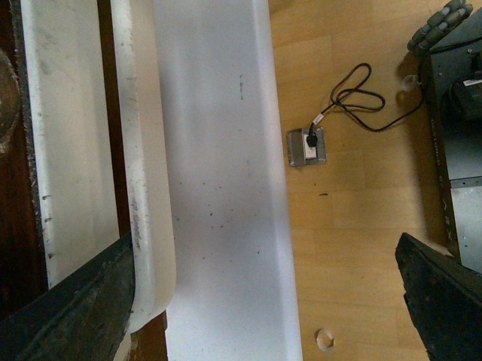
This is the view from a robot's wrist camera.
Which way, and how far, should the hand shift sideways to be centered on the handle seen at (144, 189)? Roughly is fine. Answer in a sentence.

The horizontal offset in the image from the tool tip to the handle seen at (144, 189) is 4 cm to the left.

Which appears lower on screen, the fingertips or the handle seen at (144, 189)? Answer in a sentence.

The fingertips are lower in the frame.

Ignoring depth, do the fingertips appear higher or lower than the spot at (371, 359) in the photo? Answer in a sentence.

In the photo, the fingertips appear higher than the spot at (371, 359).

